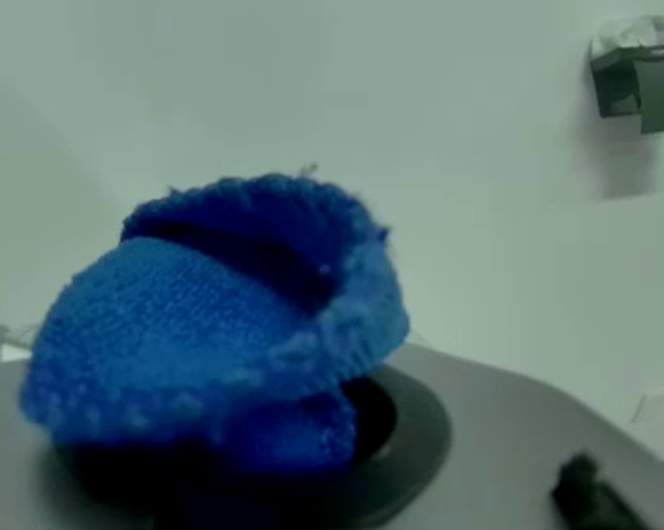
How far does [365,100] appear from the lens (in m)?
0.479

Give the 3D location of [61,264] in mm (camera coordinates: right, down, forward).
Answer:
(-584, 41, 460)

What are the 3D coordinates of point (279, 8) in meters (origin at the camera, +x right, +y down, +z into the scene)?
(-0.080, -0.530, 0.431)

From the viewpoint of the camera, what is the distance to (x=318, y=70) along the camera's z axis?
1.553ft

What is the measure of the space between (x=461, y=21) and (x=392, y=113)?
0.702 ft

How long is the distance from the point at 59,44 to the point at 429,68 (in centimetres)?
81.3

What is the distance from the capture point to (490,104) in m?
0.432

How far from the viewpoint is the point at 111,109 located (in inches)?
19.46

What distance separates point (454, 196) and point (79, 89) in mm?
850

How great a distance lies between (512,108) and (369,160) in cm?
27.2

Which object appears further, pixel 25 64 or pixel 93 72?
pixel 93 72

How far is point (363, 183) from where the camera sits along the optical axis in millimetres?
540

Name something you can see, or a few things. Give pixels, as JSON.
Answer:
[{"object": "bunched blue cloth", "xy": [211, 322]}]

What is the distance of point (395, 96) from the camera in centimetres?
46.4

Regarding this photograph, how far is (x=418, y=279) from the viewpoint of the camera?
0.581 metres

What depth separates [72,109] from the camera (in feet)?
1.306

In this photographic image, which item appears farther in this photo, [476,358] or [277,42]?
[476,358]
